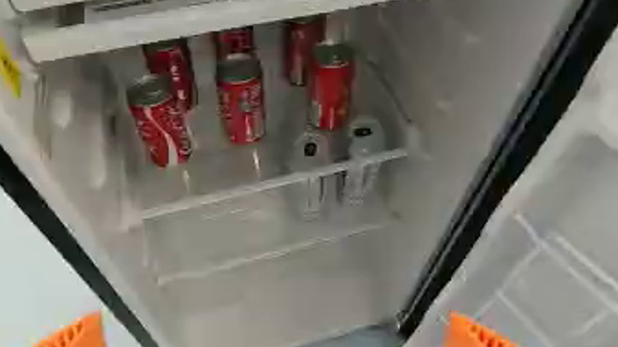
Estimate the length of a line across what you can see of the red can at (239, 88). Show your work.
Actual size ~ 10.3 cm
Opposite edges: (237, 55), (244, 141)
Apparent size = sqrt((244 - 237)**2 + (141 - 55)**2) = 86 px
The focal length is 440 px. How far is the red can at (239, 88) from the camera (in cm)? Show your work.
Distance = focal length * actual size / apparent size = 440 * 10.3 / 86 = 52.7 cm
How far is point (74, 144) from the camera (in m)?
0.403
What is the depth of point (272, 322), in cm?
83.0
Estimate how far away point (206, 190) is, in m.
0.582
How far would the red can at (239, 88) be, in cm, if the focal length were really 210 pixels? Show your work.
Distance = focal length * actual size / apparent size = 210 * 10.3 / 86 = 25.2 cm
